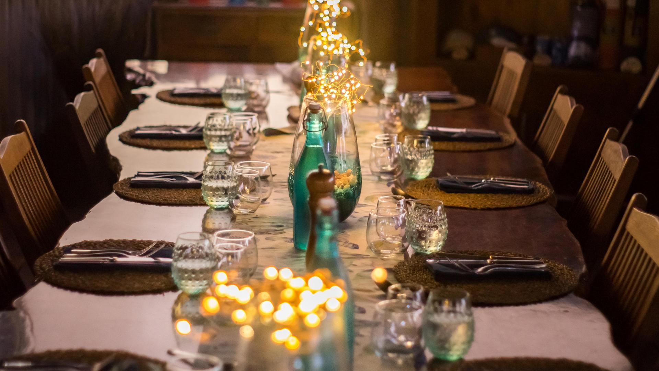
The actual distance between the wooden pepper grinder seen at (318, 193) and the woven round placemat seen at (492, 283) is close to 1.6 feet.
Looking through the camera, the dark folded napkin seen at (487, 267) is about 7.5 feet away.
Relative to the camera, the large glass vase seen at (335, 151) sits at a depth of 8.6 feet.
